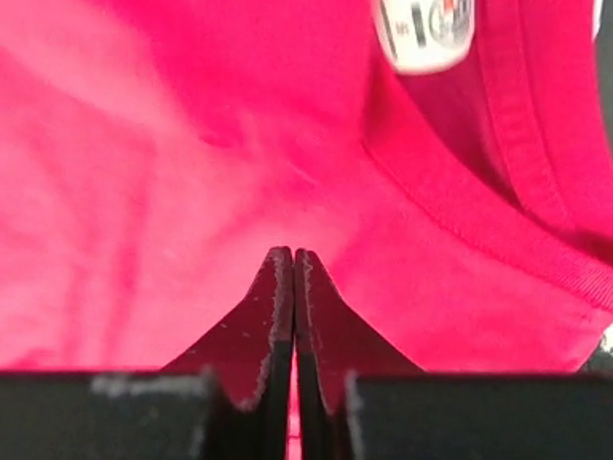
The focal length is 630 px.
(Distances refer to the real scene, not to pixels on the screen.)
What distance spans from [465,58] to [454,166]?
3.0cm

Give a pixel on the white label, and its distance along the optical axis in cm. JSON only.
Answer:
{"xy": [428, 7], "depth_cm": 14.3}

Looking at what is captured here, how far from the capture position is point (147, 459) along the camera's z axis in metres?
0.032

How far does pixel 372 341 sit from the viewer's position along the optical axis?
0.301 feet

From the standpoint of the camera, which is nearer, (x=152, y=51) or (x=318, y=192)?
(x=152, y=51)

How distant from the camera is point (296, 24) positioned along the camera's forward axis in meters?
0.150

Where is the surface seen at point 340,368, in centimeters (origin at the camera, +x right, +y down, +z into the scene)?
(0.4, 1.7, 8.1)

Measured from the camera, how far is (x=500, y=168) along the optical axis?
17.7 cm

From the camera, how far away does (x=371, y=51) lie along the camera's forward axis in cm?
15.2

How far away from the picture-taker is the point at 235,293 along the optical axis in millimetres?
217

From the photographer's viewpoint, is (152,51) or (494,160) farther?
(494,160)

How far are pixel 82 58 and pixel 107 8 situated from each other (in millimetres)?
16

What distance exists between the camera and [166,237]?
0.679 feet

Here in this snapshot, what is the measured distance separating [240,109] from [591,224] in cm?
10.6

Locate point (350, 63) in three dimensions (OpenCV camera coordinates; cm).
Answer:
(1.1, -4.1, 15.3)

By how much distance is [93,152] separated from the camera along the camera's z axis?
0.192 metres

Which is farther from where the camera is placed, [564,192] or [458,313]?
[458,313]

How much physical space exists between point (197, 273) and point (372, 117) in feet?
0.280
